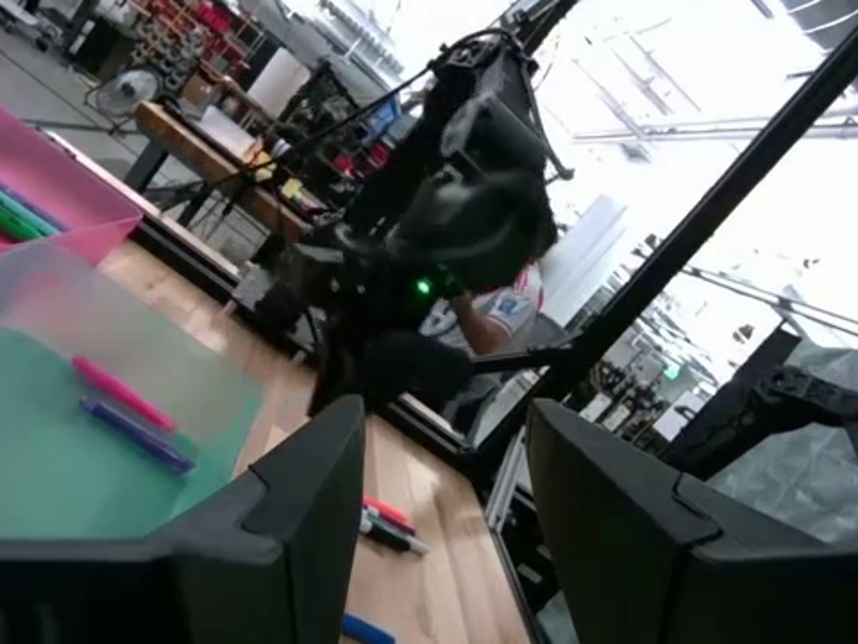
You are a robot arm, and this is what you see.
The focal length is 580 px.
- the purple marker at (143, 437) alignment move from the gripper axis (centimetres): left 19.4 / down 15.5
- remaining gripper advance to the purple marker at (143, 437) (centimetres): 25.7
